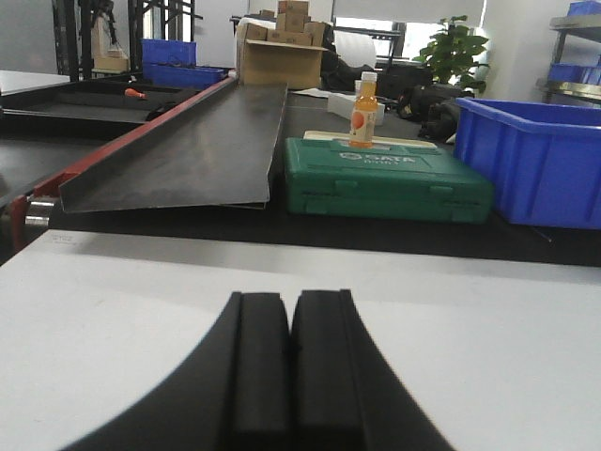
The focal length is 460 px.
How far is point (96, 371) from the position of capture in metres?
0.433

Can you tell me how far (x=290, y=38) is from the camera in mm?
2632

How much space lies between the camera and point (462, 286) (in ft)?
2.138

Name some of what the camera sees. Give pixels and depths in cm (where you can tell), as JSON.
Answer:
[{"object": "orange bottle", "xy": [365, 111], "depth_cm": 118.2}, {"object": "white tabletop", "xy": [123, 310], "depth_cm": 52.8}, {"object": "long dark ramp", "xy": [197, 140]}, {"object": "blue bin", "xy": [534, 160], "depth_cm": 74.8}, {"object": "green case", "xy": [385, 186], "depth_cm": 74.9}]

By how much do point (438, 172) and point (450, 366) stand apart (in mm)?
394

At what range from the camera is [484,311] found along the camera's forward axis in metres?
0.594

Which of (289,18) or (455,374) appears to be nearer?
(455,374)

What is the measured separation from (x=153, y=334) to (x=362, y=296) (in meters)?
0.265

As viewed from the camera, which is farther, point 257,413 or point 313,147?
point 313,147

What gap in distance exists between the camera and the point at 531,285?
0.670 m

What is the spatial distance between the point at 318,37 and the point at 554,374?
8.033 ft

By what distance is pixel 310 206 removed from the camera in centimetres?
75.0

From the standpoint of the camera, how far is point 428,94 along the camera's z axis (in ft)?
6.266

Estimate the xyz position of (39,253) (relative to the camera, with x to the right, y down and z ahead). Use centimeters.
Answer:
(-34.8, 6.8, 64.2)

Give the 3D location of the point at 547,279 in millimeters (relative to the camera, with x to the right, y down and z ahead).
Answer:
(376, 112, 691)

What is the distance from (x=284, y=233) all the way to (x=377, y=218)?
15.8cm

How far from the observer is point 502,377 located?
0.473 metres

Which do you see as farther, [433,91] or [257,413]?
[433,91]
